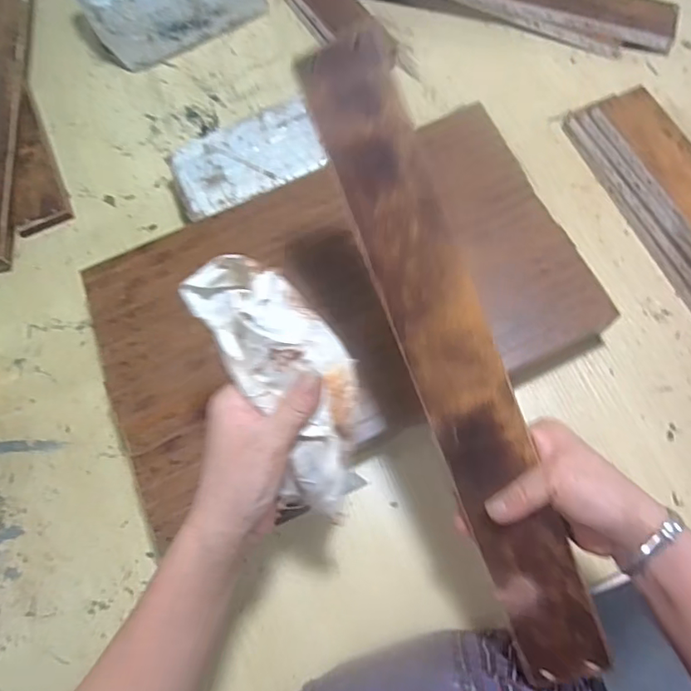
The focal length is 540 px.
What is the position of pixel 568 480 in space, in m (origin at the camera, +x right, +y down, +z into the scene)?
(0.141, 0.085, 0.342)

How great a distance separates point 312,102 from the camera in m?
0.356

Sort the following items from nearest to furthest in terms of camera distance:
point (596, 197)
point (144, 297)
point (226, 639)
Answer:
point (226, 639), point (144, 297), point (596, 197)

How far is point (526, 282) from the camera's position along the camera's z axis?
528 mm

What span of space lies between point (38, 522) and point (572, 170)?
0.690 metres

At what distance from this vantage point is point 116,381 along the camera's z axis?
0.521 meters

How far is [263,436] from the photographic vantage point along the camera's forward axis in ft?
1.125

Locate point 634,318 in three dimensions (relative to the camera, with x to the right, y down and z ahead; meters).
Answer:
(0.307, -0.029, 0.569)

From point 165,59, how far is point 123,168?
179 mm

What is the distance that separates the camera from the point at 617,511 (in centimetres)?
33.5

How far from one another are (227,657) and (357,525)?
0.529ft

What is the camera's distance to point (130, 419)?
1.659 feet

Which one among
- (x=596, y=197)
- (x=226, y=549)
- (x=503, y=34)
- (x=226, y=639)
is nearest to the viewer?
(x=226, y=549)

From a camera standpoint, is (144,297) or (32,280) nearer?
(144,297)

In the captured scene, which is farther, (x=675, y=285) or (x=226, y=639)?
(x=675, y=285)

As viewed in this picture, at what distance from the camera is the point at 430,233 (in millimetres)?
356

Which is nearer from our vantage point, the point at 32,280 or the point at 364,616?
the point at 364,616

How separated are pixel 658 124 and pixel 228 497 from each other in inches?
22.62

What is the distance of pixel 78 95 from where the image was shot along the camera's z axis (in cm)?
71.0

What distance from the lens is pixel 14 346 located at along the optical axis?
0.606 meters

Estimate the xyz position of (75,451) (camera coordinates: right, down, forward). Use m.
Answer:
(-0.276, 0.108, 0.563)

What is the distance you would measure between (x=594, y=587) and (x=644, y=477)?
113 mm

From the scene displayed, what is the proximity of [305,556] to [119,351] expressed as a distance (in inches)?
10.35
